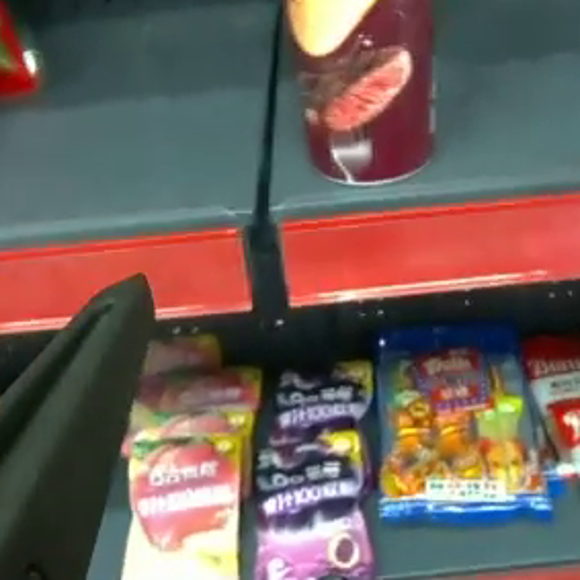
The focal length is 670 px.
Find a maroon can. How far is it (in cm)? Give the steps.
Pixel: (359, 17)
Opposite edges: (297, 69), (430, 67)
Apparent span = sqrt((430 - 297)**2 + (69 - 67)**2) = 133 px
Real span ~ 5.8 cm
Distance = focal length * real span / apparent span = 670 * 5.8 / 133 = 29.2 cm
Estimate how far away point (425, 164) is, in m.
0.325
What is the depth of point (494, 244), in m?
0.310
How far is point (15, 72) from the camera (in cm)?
42.9
